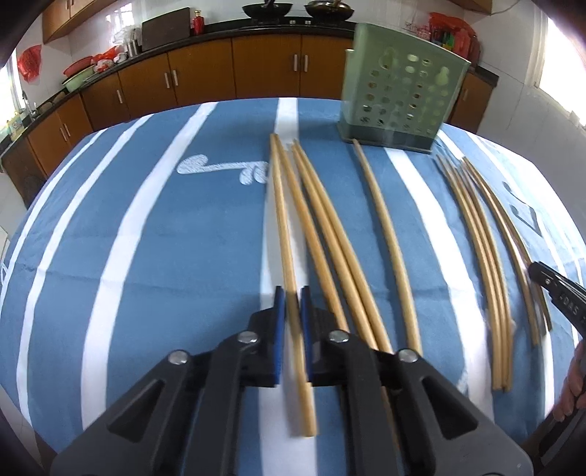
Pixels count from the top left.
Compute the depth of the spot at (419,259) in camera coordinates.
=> Close to 0.145m.
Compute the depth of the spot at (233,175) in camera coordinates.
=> Close to 0.193m.
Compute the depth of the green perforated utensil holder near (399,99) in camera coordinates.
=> Close to 0.184m.
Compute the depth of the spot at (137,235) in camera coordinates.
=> Close to 0.151m.
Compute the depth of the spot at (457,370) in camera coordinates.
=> Close to 0.096m.
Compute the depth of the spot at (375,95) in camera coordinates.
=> Close to 0.185m.
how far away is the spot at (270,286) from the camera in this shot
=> Around 0.132m.
